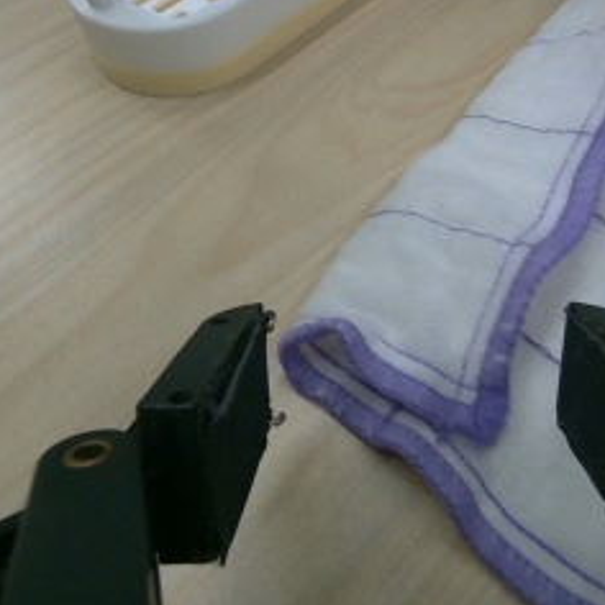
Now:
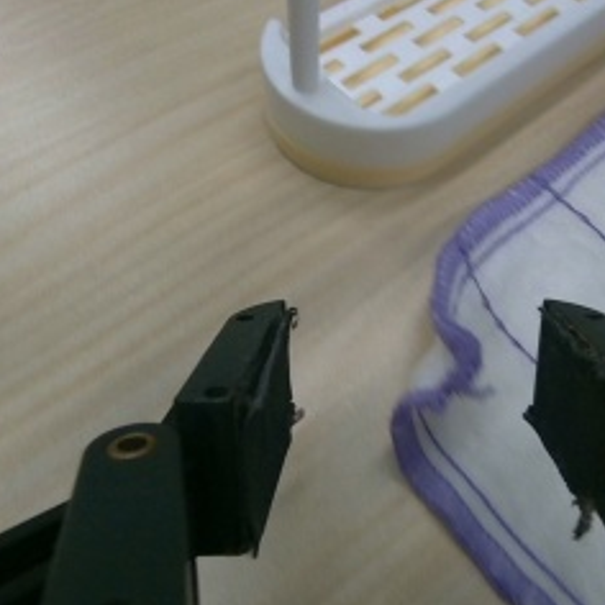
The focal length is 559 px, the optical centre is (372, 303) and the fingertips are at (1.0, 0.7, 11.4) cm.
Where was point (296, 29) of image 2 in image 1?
out of view
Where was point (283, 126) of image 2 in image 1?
[98, 50]
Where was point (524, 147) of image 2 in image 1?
[330, 45]
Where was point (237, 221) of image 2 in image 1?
[66, 137]
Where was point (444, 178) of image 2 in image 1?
[256, 79]
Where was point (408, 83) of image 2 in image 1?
[212, 1]
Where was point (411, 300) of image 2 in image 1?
[223, 178]
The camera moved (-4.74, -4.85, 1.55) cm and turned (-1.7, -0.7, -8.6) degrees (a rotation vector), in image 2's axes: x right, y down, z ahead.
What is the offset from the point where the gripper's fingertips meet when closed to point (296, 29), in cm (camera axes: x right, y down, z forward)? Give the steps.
In image 1: out of view, so can't triangulate
Depth ≈ 13.4 cm
Right of the camera = (x − centre x) × depth ÷ focal length = (296 − 372) × 13.4 ÷ 559 = -1.8 cm
Down from the camera = (y − centre y) × depth ÷ focal length = (29 − 303) × 13.4 ÷ 559 = -6.6 cm
From the fingertips = (right, down, depth) − fingertips = (-1.8, -6.6, 13.4) − (1.0, 0.7, 11.4) = (-2.8, -7.3, 2.0) cm
Would the fingertips close on that exact spot? no
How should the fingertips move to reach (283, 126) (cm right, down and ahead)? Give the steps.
In image 1: (98, 50)
Lens distortion: small
With the camera's turn undone = (98, 50) rotated by (1.7, 0.7, 8.6) degrees = (145, -7)
Disparity in x = 145 − 283 = -138 px
Pixels from centre = 145 − 372 = -227 px
Depth = (focal length × move right − pixels from centre × move ahead) ÷ disparity = (559 × (-4.74) − (-227) × 1.55) ÷ (-138) = (-2649.66 − (-351.85)) ÷ (-138) = -2297.81 ÷ (-138) = 16.7 cm
Right of the camera = (x − centre x) × depth ÷ focal length = (283 − 372) × 16.7 ÷ 559 = -2.7 cm
Down from the camera = (y − centre y) × depth ÷ focal length = (126 − 303) × 16.7 ÷ 559 = -5.3 cm
From the fingertips = (right, down, depth) − fingertips = (-2.7, -5.3, 16.7) − (1.0, 0.7, 11.4) = (-3.7, -6.0, 5.3) cm
Would the fingertips close on that exact spot? no
